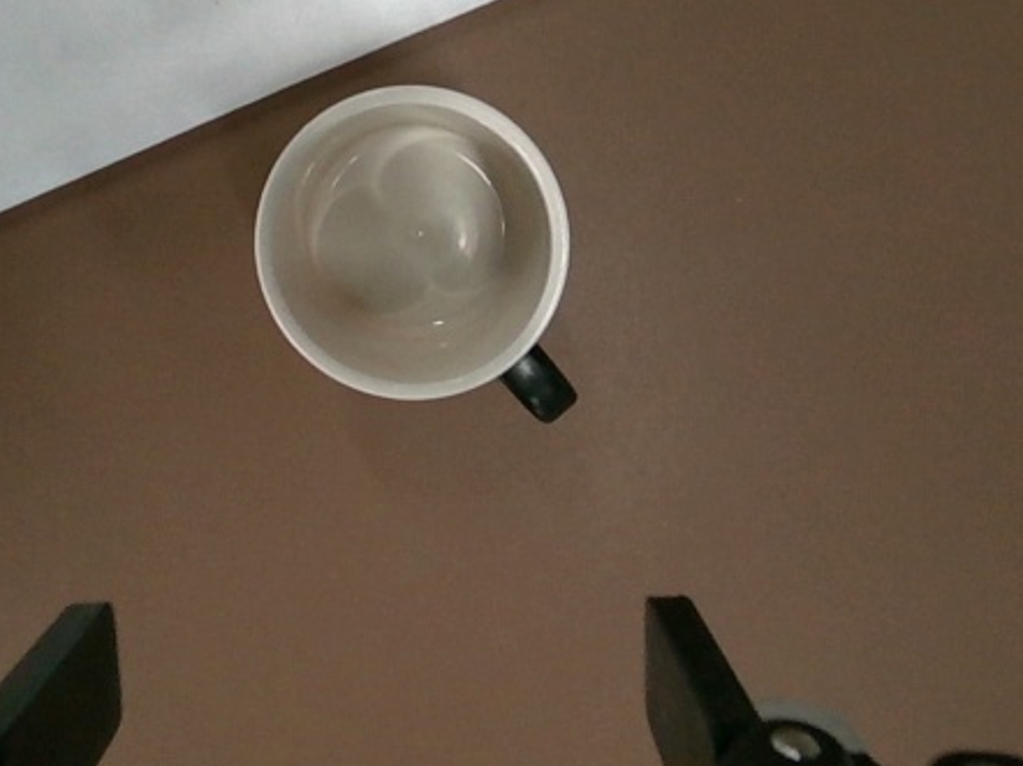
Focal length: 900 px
1. Is the cup too broad to fit between fingers with a 5 centimeters opening?
A: Yes
B: No
A
2. Direction in the image for moving the cup to the small black handle? Pick up or down.
A: up
B: down
B
